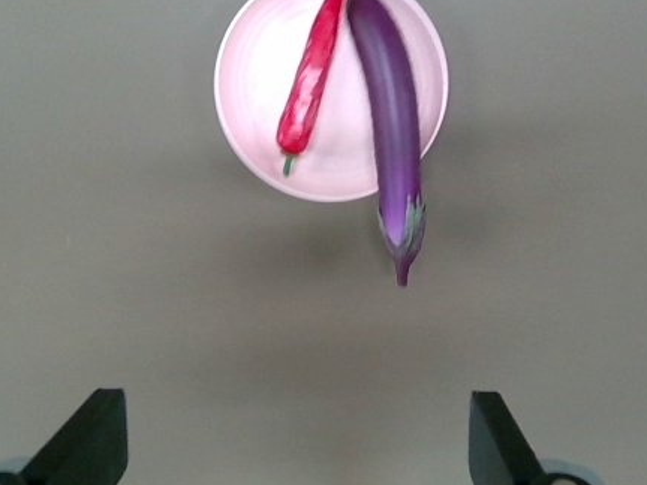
Q: What planar move lines the claw up with the purple eggplant seen at [378, 36], no forward motion?
A: Right 4.2cm, up 15.2cm.
Q: would 60cm of forward travel leave the gripper short of the purple eggplant seen at [378, 36]
Return a boolean.
A: False
